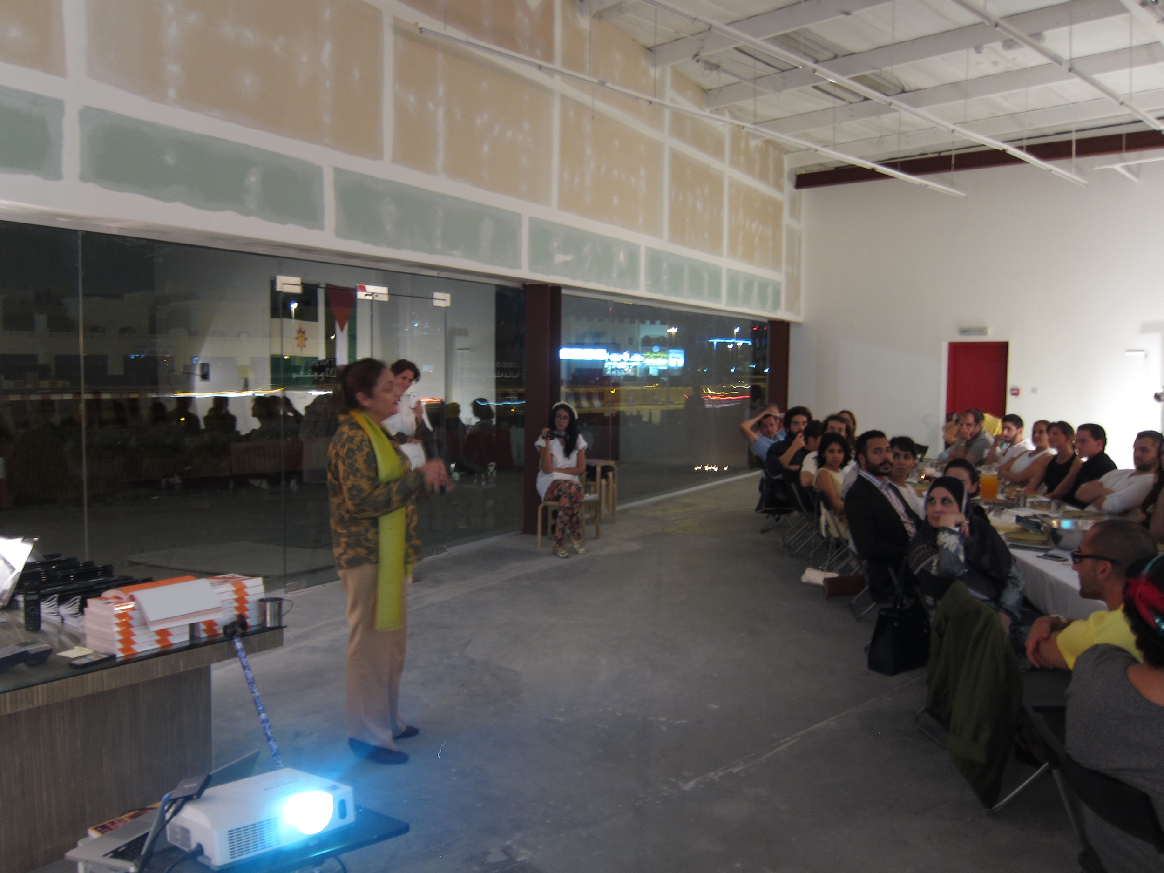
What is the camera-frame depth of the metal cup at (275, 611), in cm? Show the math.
Edge pixels: (258, 605), (293, 605)
Actual size parallel to the image plane ≈ 12.2 cm
Size in the image = 293 - 258 = 35 px
Focal length ≈ 850 px
Depth = focal length * actual size / size in the image = 850 * 12.2 / 35 = 296.3 cm
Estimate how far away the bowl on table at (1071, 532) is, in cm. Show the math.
Edge pixels: (1050, 524), (1093, 524)
Actual size parallel to the image plane ≈ 23.5 cm
Size in the image = 1093 - 1050 = 43 px
Depth = focal length * actual size / size in the image = 850 * 23.5 / 43 = 464.5 cm
